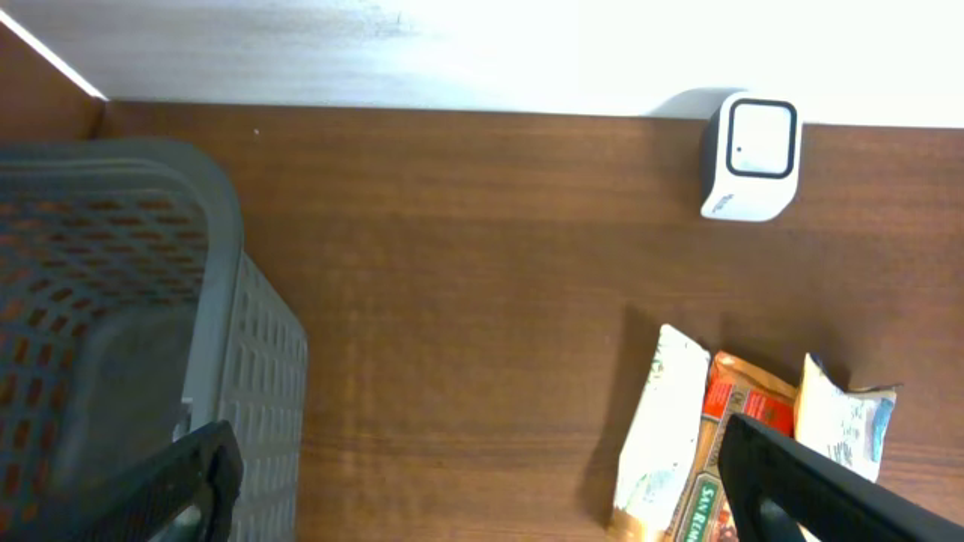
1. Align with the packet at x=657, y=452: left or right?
It's right for the packet at x=657, y=452.
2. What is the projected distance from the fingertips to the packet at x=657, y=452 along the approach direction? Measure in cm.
27.5 cm along the approach axis.
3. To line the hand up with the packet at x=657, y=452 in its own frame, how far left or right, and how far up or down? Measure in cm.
The gripper should go 16.6 cm to the right and 28.9 cm down.
